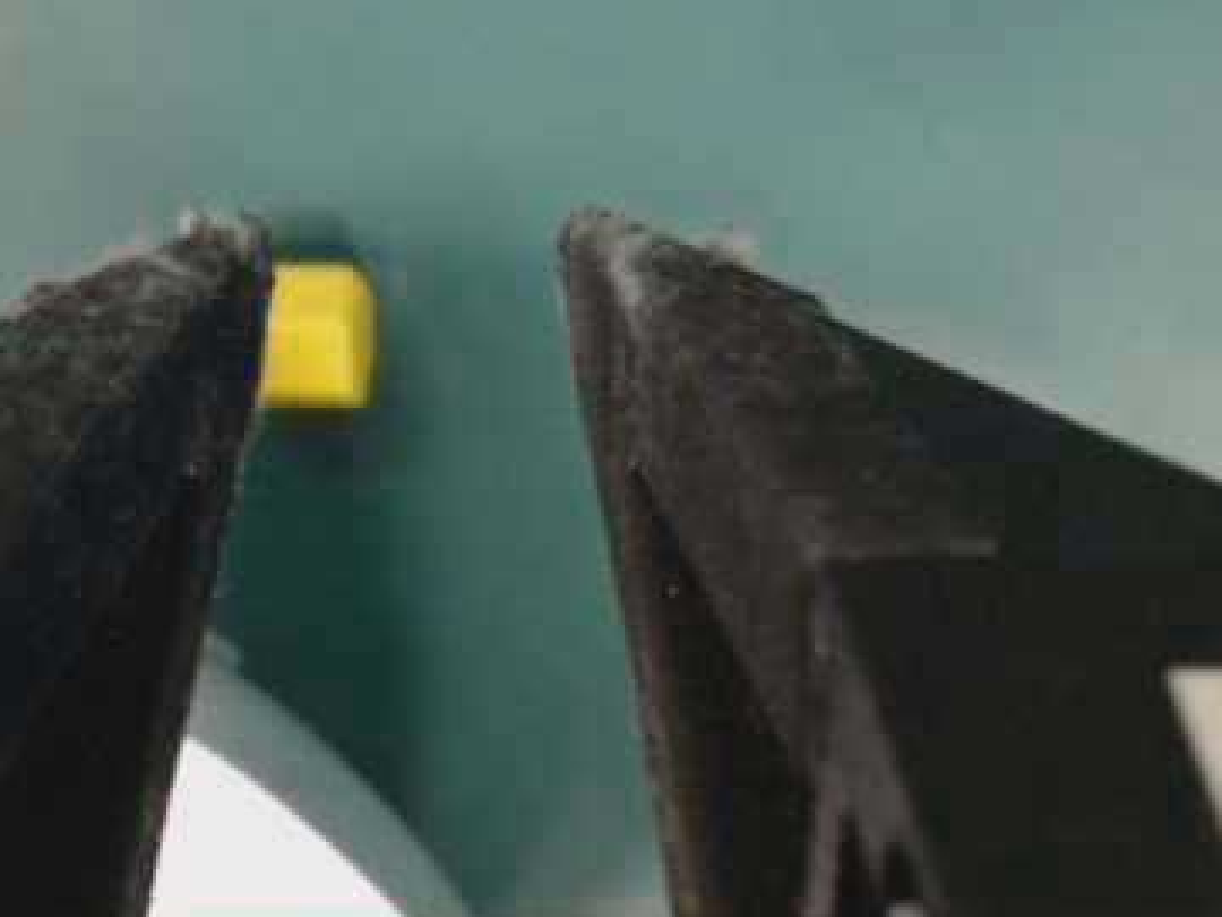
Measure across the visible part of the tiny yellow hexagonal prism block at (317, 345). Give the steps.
True span ≈ 1.5 cm
Opposite edges: (315, 404), (321, 262)
Span in pixels = √((321 − 315)² + (404 − 262)²) = 142 px
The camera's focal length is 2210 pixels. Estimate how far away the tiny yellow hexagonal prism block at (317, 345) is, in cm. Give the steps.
Distance from the camera = focal length × true span ÷ span in pixels = 2210 × 1.5 ÷ 142 = 23.3 cm
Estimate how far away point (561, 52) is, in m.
0.226
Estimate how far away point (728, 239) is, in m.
0.224
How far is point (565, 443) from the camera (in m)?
0.240
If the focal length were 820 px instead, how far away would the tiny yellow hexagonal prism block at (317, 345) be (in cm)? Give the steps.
Distance from the camera = focal length × true span ÷ span in pixels = 820 × 1.5 ÷ 142 = 8.7 cm
